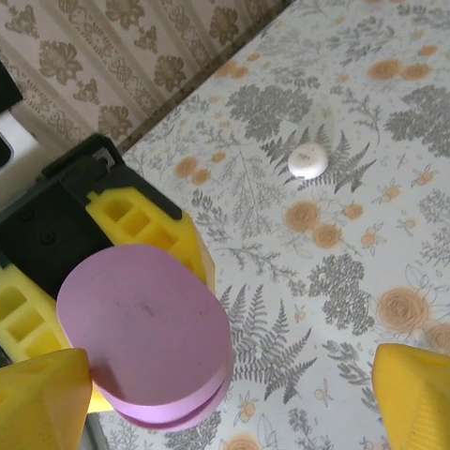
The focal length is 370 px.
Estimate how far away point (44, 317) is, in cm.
12.3
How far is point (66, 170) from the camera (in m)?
0.16
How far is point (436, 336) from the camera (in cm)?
30.3
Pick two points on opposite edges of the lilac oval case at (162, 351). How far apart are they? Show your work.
Actual span: about 6.0 cm
Edge pixels: (100, 252), (203, 417)
Span in pixels = sqrt((203 - 100)^2 + (417 - 252)^2) = 195 px
